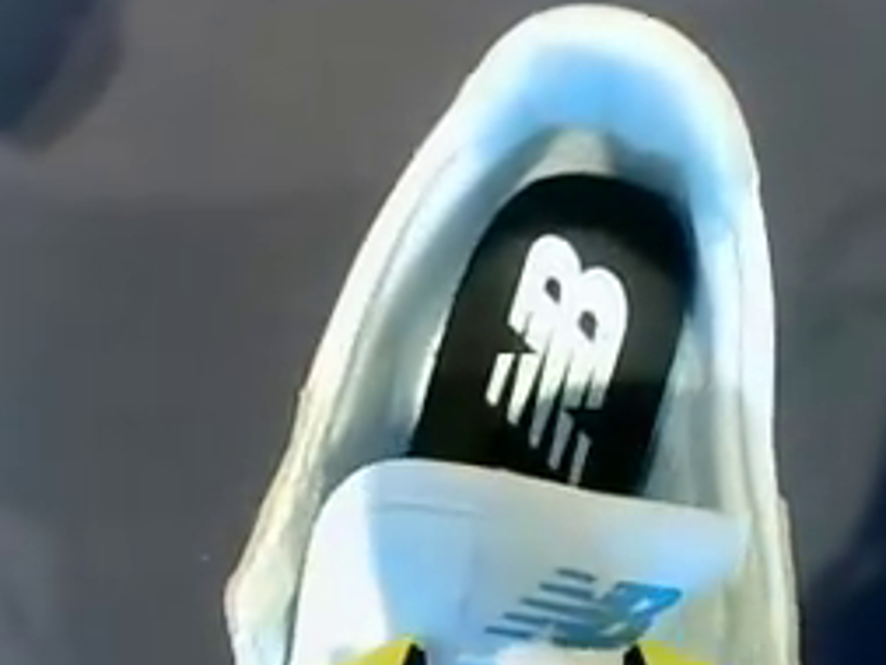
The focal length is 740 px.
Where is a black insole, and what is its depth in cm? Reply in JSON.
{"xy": [537, 404], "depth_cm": 15.0}
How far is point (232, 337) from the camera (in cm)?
22.4
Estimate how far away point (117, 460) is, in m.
0.218
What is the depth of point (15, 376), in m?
0.223
